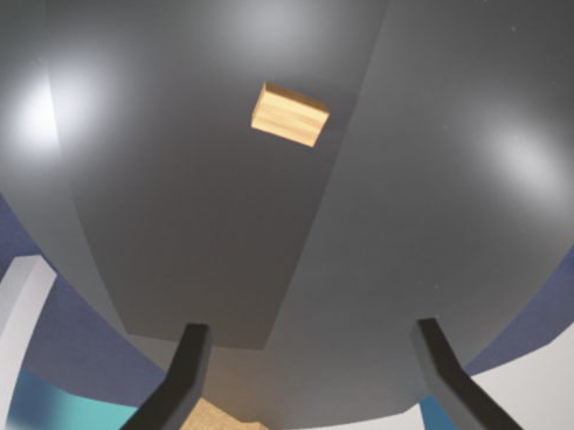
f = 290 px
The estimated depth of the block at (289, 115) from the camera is 6.0 inches.
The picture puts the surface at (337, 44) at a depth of 5.7 inches.
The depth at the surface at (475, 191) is 8.7 inches.
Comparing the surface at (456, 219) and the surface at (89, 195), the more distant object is the surface at (456, 219).
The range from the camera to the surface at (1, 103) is 5.3 inches.
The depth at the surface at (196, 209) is 8.6 inches.
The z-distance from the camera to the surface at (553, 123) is 6.8 inches.
